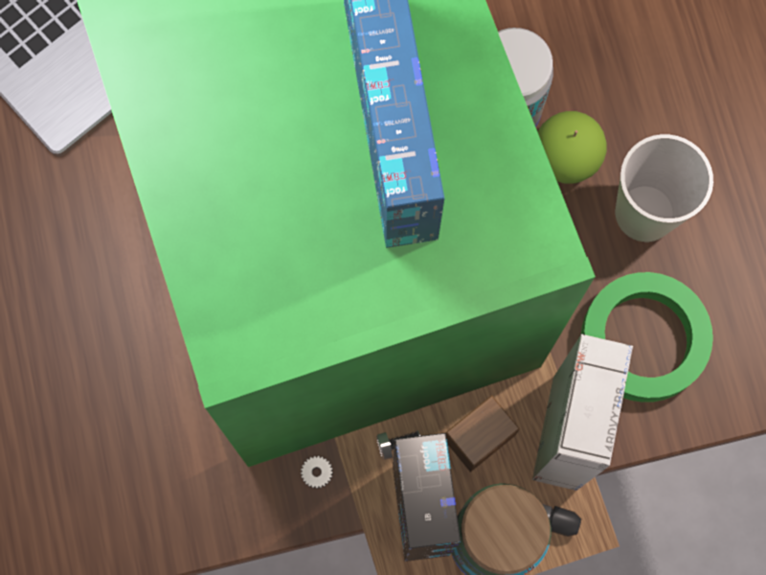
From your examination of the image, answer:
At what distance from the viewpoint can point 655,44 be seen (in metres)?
1.297

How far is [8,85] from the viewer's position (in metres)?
1.271

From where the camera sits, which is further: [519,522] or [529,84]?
[529,84]

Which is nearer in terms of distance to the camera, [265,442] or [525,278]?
[525,278]

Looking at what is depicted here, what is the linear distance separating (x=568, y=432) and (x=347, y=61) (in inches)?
12.47

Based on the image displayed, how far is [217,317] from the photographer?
2.989ft

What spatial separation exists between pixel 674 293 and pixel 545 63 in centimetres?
23.0

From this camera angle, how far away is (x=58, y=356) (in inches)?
48.11

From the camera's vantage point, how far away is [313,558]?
76.08 inches

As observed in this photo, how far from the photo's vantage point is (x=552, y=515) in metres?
1.172

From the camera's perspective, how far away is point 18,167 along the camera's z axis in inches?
49.79

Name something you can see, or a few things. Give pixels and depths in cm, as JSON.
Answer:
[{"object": "jar", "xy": [502, 532], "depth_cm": 104.8}, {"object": "box", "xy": [425, 497], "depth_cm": 102.6}]

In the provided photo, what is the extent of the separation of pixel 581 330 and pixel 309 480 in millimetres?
272

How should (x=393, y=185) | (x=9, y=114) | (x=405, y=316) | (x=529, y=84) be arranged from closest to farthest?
1. (x=393, y=185)
2. (x=405, y=316)
3. (x=529, y=84)
4. (x=9, y=114)

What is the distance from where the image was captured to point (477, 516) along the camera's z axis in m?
1.051

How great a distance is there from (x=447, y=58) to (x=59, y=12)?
19.18 inches

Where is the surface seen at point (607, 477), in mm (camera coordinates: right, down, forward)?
(315, 267, 1962)

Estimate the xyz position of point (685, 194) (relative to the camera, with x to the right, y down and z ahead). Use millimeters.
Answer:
(264, -82, 1219)
